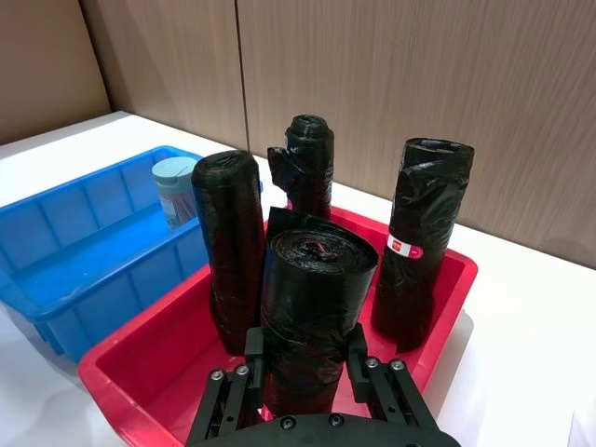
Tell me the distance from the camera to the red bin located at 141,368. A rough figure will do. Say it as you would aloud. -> two hundred fifty millimetres
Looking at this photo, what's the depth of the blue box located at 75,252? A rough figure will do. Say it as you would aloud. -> four hundred six millimetres
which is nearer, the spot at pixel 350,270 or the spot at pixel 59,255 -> the spot at pixel 350,270
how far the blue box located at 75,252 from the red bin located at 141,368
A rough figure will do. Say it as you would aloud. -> two hundred twenty millimetres
